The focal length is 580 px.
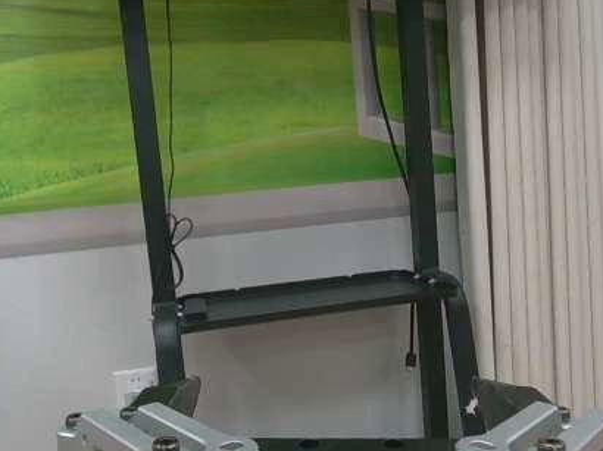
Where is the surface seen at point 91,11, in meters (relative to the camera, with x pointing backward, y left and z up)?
(-1.137, 0.405, 0.415)

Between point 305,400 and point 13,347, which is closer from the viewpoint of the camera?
point 13,347

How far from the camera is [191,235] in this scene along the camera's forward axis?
1.200 meters

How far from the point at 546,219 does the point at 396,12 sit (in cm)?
53.8

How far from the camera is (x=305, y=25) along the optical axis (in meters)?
1.211

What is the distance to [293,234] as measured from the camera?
1234 millimetres

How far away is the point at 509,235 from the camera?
1.159m

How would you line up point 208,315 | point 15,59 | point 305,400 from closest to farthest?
1. point 208,315
2. point 15,59
3. point 305,400

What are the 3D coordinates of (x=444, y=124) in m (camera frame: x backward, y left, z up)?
(-1.264, -0.313, 0.221)

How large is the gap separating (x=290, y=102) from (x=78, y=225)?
0.498 meters

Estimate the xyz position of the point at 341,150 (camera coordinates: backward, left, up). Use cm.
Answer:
(-124.1, -8.7, 15.9)

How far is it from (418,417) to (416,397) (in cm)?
5.0

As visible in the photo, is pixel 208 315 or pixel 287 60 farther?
pixel 287 60

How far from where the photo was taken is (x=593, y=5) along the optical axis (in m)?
1.159

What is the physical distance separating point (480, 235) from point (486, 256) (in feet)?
0.146

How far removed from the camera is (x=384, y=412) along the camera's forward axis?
4.249ft

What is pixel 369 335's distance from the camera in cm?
127.7

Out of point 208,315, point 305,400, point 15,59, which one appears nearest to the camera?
point 208,315

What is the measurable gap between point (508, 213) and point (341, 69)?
1.496 feet

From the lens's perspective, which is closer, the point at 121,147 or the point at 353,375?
the point at 121,147

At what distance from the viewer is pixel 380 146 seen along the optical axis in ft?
4.120

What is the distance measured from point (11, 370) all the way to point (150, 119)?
23.27 inches

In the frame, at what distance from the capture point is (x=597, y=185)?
1.185m
